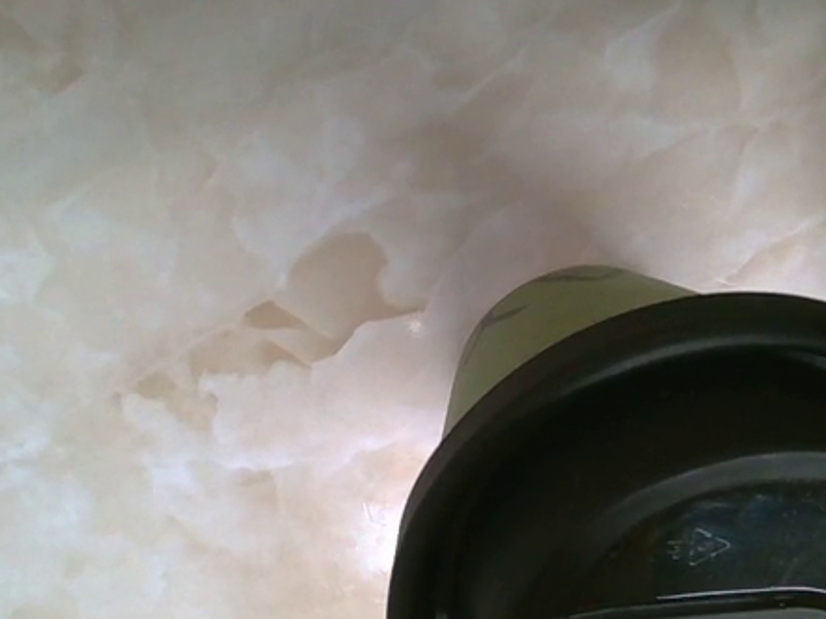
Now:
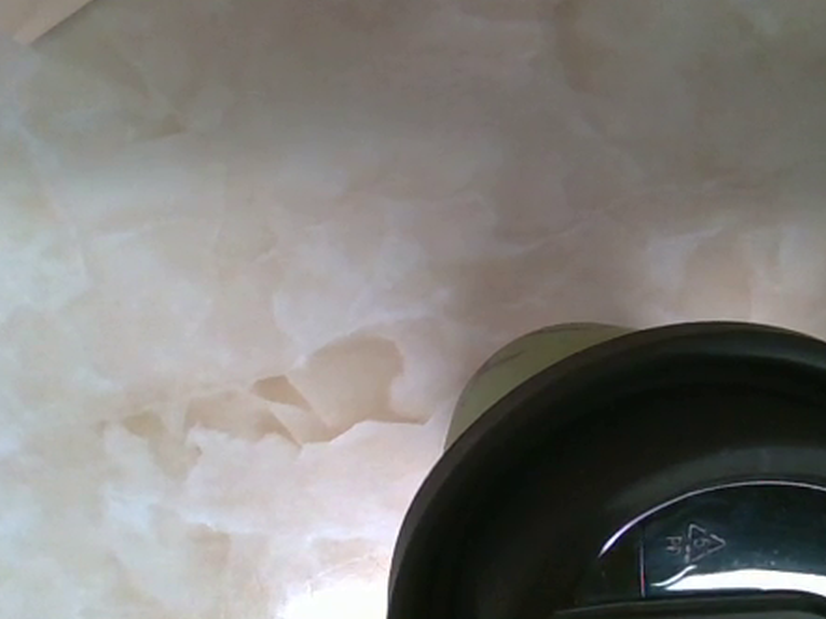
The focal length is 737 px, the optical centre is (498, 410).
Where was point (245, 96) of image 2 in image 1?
[131, 14]
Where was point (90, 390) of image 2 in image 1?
[93, 367]
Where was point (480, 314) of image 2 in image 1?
[446, 178]
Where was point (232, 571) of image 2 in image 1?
[285, 505]
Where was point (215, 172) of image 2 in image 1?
[131, 108]
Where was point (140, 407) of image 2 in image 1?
[145, 370]
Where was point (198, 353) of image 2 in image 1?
[180, 301]
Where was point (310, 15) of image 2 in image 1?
out of view
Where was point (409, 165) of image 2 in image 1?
[323, 37]
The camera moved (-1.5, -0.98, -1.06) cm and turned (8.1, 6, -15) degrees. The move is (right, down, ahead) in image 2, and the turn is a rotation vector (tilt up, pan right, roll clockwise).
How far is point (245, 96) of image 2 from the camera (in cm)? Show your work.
In image 1: (131, 14)
Lens distortion: small
Without the rotation = (131, 14) rotated by (-8.1, -6, 15) degrees = (163, 36)
Shift in x = 163 - 245 = -82 px
Pixels from centre = 163 - 498 = -335 px
Depth = (focal length * move right - pixels from centre * move ahead) / shift = (737 * (-1.5) - (-335) * (-1.06)) / (-82) = (-1105.5 - 355.1) / (-82) = -1460.6 / (-82) = 17.8 cm
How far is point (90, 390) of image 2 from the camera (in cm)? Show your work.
In image 1: (93, 367)
Lens distortion: small
Without the rotation = (93, 367) rotated by (-8.1, -6, 15) degrees = (4, 351)
Shift in x = 4 - 90 = -86 px
Pixels from centre = 4 - 498 = -494 px
Depth = (focal length * move right - pixels from centre * move ahead) / shift = (737 * (-1.5) - (-494) * (-1.06)) / (-86) = (-1105.5 - 523.64) / (-86) = -1629.14 / (-86) = 18.9 cm
